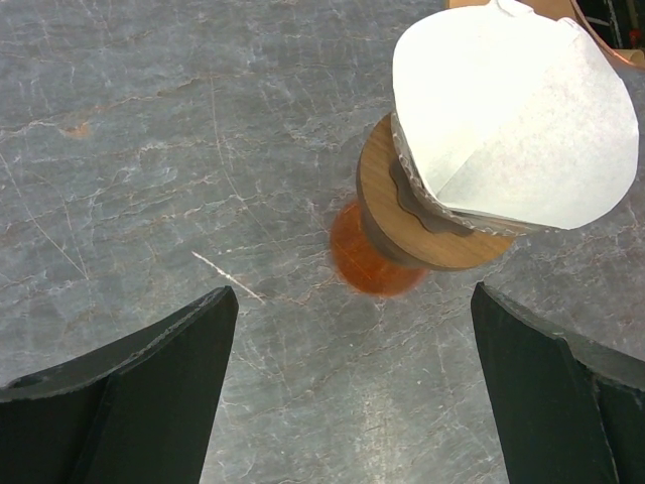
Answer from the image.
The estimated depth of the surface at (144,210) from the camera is 0.35 m.
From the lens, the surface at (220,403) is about 0.32 m away.
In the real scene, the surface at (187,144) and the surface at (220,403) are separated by 0.21 m, point to point.
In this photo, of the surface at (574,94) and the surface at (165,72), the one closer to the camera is the surface at (574,94).
